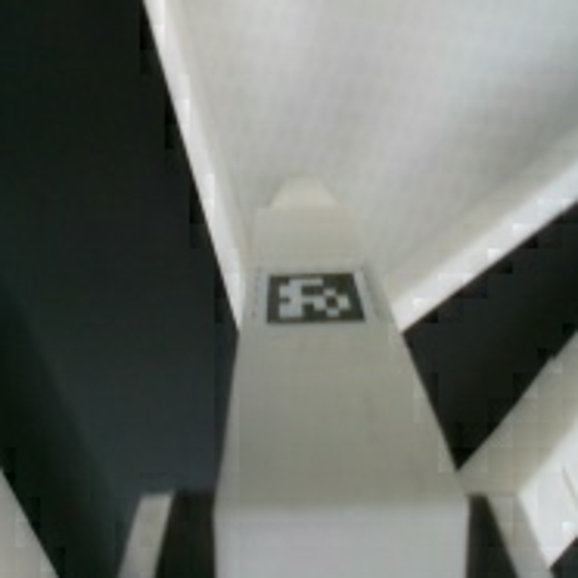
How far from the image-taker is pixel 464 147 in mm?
187

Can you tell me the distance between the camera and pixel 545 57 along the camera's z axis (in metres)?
0.18

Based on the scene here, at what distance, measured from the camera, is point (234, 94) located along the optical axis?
18.9 centimetres

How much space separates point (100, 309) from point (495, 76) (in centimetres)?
16.5

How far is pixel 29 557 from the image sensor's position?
21.4 centimetres

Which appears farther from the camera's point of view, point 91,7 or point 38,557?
point 38,557

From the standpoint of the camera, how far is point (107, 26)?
0.623 ft

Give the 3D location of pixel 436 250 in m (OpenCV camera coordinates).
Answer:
(0.057, -0.008, 0.188)

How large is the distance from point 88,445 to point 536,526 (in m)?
0.18

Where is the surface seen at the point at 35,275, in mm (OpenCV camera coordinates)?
(-104, -3, 204)

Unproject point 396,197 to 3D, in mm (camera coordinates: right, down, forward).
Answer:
(42, -20, 191)

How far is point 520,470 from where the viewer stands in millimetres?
181

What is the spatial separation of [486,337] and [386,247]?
4.7cm

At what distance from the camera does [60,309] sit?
8.10 inches

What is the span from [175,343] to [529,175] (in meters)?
0.14

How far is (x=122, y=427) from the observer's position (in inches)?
8.33

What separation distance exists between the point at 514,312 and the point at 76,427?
18.5cm

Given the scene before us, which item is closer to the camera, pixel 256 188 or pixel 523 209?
pixel 523 209

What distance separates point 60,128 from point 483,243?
0.531 ft

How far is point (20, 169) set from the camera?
19.9 cm

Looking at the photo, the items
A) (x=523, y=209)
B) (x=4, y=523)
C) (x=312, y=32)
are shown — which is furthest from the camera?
(x=4, y=523)

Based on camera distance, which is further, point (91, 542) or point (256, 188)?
point (91, 542)

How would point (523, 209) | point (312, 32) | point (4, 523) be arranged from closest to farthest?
point (523, 209) → point (312, 32) → point (4, 523)
